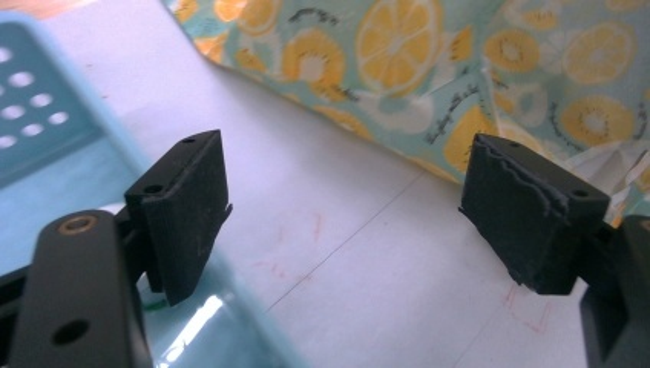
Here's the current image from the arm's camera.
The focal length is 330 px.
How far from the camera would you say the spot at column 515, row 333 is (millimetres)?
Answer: about 199mm
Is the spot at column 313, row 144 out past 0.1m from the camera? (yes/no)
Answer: yes
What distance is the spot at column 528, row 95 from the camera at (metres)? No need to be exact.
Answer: about 0.27m
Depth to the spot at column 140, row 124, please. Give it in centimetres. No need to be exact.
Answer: about 24cm
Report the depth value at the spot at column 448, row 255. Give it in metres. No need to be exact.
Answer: about 0.22m
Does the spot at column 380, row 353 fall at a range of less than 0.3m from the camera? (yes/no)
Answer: yes
